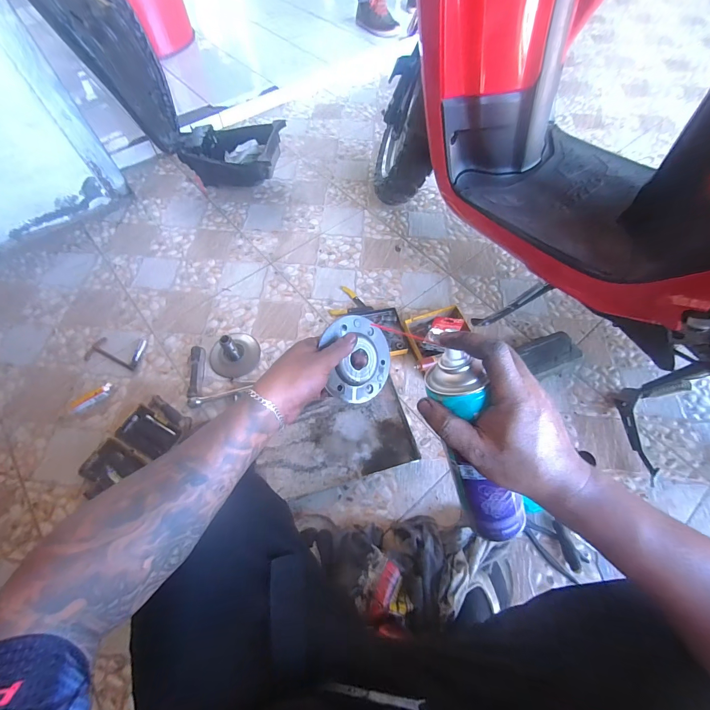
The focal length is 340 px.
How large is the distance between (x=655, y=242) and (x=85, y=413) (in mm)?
1292

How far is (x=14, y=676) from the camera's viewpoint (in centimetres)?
20.3

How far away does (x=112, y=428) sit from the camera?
83.8 cm

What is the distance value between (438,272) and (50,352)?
115.8 centimetres

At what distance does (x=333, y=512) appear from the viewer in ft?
2.42

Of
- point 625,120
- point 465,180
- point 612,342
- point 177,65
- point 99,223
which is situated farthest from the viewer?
point 177,65

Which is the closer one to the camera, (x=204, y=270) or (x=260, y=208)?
(x=204, y=270)

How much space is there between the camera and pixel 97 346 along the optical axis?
937 millimetres

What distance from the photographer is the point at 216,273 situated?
1078 mm

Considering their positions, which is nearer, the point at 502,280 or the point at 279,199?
the point at 502,280

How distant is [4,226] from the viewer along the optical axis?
106.6cm

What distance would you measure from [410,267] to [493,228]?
0.34 m

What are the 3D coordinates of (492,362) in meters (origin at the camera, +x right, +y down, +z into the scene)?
(0.107, 0.006, 0.262)

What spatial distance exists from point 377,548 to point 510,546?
293 millimetres

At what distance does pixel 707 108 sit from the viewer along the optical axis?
0.51 metres

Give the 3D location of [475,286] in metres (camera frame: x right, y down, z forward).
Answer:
(0.375, -0.214, 1.051)

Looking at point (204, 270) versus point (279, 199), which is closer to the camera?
point (204, 270)

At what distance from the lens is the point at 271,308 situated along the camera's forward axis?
3.302ft

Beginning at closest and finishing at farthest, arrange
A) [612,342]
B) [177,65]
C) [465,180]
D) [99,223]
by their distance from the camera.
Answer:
[465,180], [612,342], [99,223], [177,65]

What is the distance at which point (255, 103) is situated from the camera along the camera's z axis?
1510mm

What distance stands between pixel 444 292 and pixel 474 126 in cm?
43.2

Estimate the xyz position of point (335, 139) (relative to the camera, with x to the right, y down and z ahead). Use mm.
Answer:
(-82, -915, 1431)

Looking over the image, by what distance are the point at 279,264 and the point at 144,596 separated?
0.96 metres
